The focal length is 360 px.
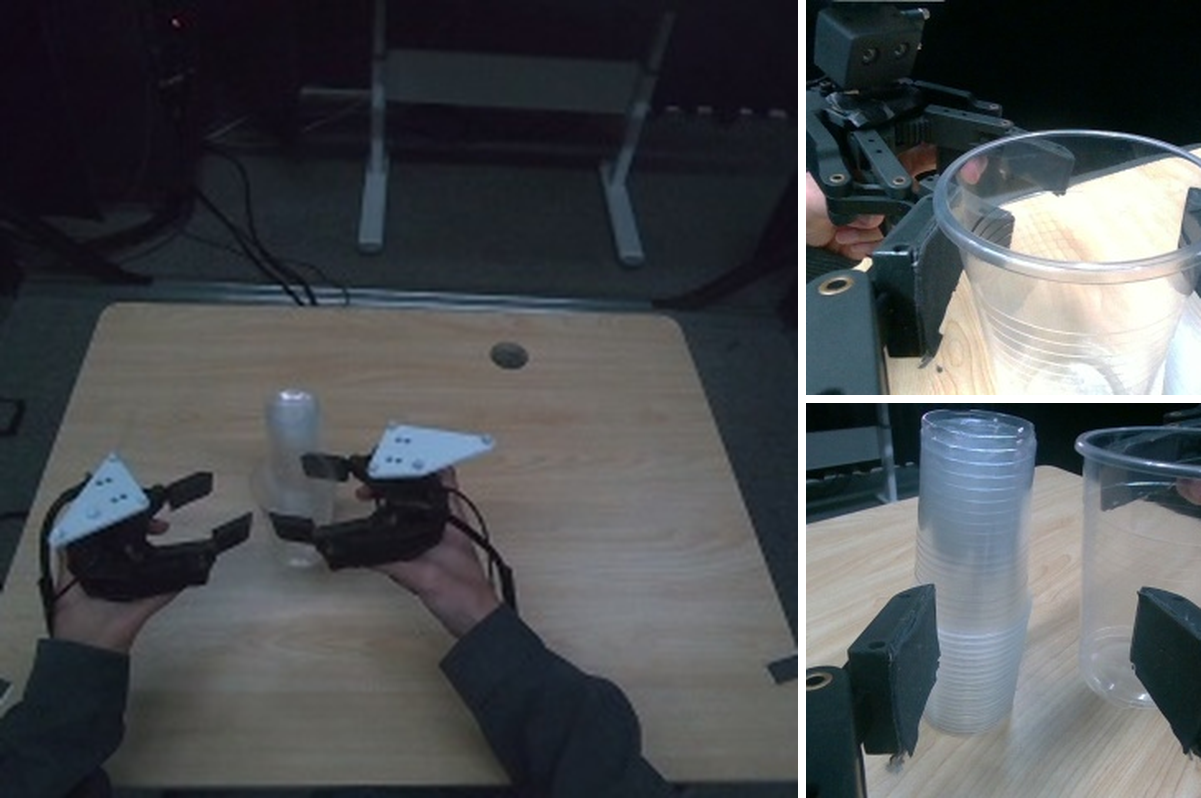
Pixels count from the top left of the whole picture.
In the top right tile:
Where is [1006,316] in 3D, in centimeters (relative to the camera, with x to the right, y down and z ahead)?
(0.1, 2.3, 7.0)

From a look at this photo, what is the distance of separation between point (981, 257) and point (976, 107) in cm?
15.5

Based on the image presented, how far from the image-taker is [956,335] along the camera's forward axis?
0.29 metres

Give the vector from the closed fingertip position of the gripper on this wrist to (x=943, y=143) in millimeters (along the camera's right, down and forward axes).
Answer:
(-52, -35, 88)

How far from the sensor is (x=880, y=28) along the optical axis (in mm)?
176

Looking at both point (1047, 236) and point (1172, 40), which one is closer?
point (1047, 236)

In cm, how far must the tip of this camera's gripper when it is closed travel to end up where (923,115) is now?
11.6

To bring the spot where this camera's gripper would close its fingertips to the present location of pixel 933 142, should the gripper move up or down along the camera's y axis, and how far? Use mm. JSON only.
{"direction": "up", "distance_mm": 37}

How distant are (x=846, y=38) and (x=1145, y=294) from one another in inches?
6.61

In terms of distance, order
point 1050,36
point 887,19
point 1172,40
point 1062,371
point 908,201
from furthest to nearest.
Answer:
point 1172,40, point 1050,36, point 887,19, point 908,201, point 1062,371

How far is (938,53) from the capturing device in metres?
0.86

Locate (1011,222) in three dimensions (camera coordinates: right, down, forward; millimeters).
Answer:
(2, 7, 95)

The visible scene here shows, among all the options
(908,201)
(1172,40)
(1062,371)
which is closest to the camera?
(1062,371)

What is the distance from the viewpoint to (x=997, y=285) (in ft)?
0.21

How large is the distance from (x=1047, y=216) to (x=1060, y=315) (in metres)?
0.04

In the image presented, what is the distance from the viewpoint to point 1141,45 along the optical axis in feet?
3.26

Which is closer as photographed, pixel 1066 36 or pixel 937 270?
pixel 937 270

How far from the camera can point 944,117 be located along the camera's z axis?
7.54 inches

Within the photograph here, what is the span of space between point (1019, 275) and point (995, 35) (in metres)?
0.91

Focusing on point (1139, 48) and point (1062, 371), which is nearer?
point (1062, 371)

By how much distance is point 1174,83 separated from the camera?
1.08 metres

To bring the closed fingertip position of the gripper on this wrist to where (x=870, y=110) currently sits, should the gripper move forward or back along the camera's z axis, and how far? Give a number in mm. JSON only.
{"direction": "forward", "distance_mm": 71}

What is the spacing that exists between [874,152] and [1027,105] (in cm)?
85.6

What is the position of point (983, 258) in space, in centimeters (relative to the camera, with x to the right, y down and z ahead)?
(-0.3, 1.1, 6.2)

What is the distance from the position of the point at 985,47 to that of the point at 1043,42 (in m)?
0.15

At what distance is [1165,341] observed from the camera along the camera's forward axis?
73 millimetres

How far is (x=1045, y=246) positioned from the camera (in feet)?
0.33
